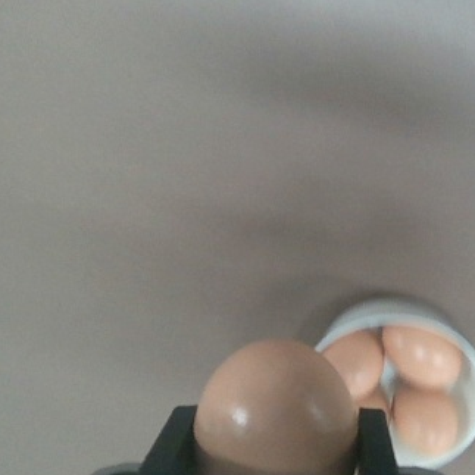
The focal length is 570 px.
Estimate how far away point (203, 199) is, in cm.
37.0
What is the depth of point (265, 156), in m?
0.356
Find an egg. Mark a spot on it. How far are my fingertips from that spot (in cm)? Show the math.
Where the fingertips would meet: pixel (282, 441), depth ~ 16.4 cm
Egg: pixel (275, 416), depth ~ 13.2 cm
Forward = object depth - fingertip depth = 13.2 - 16.4 = -3.2 cm
Right of the fingertips ~ 0.1 cm
Down from the fingertips ~ -1.7 cm
Straight-line distance = sqrt(forward**2 + right**2 + down**2) = sqrt((-3.2)**2 + 0.1**2 + (-1.7)**2) = 3.6 cm
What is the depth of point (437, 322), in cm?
35.6
